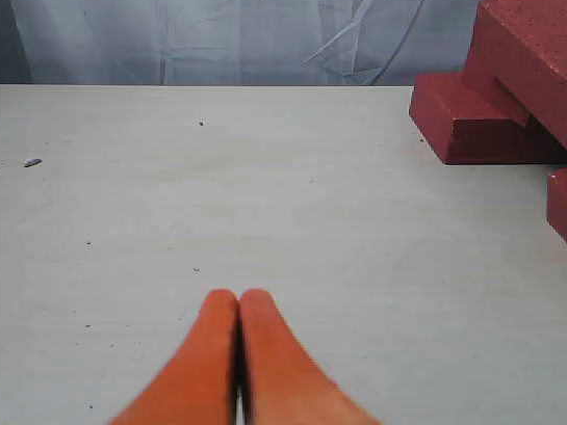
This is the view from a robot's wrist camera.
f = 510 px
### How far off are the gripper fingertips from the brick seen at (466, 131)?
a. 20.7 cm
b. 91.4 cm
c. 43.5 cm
c

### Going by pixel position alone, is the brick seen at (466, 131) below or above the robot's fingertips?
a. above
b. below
a

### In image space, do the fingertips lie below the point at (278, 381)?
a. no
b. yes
a

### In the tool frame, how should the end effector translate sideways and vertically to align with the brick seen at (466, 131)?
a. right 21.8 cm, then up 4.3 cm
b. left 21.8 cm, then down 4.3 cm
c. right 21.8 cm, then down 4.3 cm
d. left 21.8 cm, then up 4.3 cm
c

